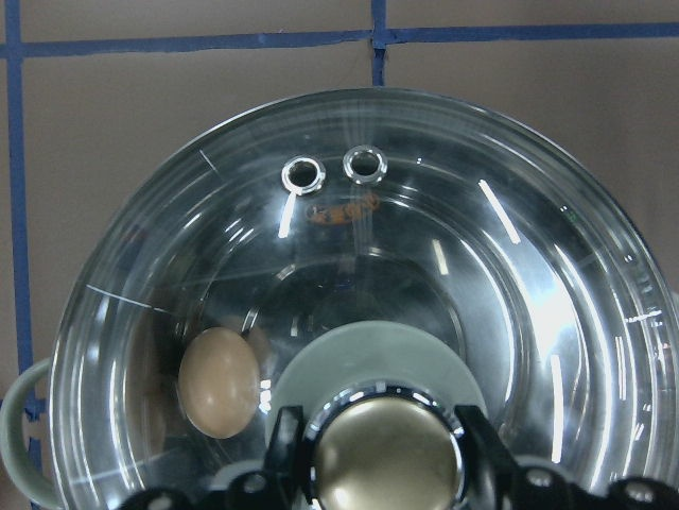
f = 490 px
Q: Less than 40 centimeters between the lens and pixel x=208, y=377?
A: yes
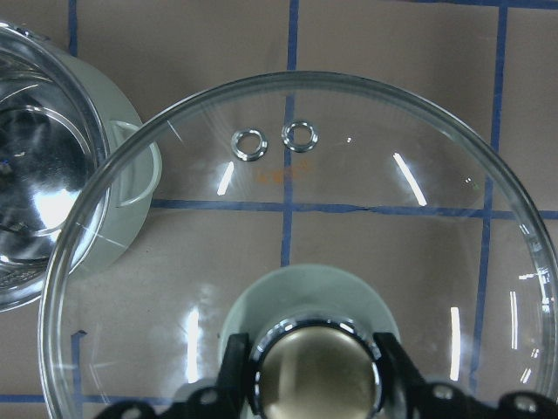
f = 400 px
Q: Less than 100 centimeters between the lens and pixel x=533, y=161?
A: yes
